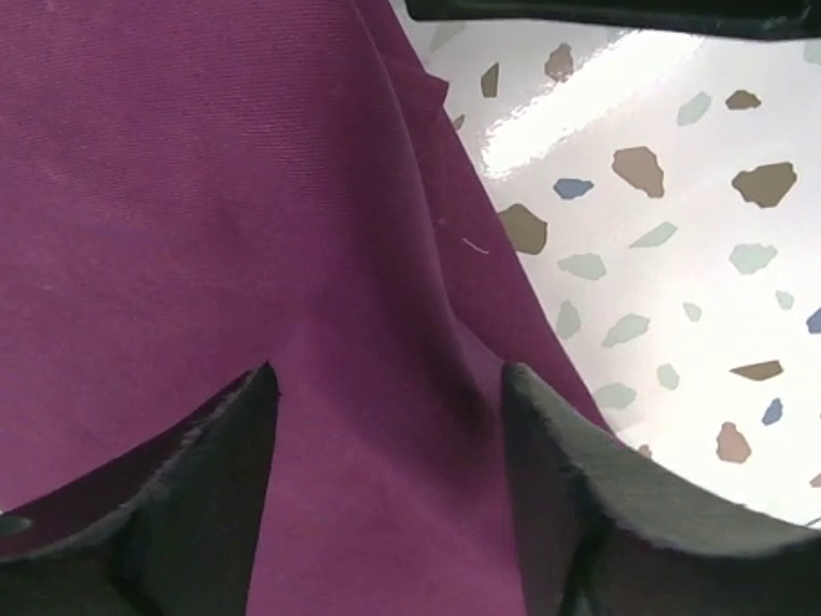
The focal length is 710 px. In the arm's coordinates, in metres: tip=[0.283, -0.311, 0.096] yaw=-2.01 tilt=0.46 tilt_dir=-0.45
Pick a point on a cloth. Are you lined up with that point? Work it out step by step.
Cloth: pixel (154, 161)
Going straight down, the gripper lands at: (398, 238)
Error right in the image ≈ -0.060 m
Error up in the image ≈ 0.034 m
Image right, in the arm's axes = (cos(yaw), sin(yaw)) = (cos(-2.01), sin(-2.01)) = (-0.425, -0.905)
Image up, in the arm's axes = (-sin(yaw), cos(yaw)) = (0.905, -0.425)
Move = error right · image right + error up · image up = -0.060 · (-0.425, -0.905) + 0.034 · (0.905, -0.425) = (0.056, 0.040) m
New position = tip + move = (0.283, -0.311) + (0.056, 0.040) = (0.339, -0.271) m
Length of the move = √(0.056² + 0.040²) = 0.069 m
Lined up (within 0.02 m)? 0.069 ≥ 0.02, so no
